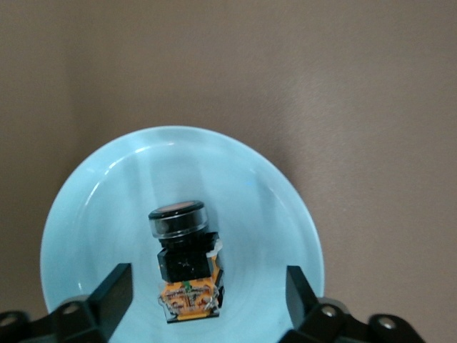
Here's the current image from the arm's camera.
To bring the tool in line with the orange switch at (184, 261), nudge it left.
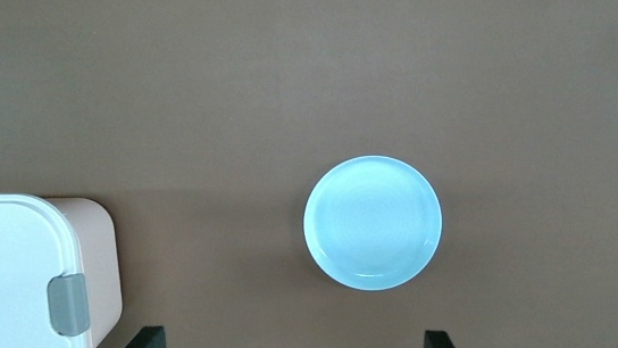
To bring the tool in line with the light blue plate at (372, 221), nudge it right.
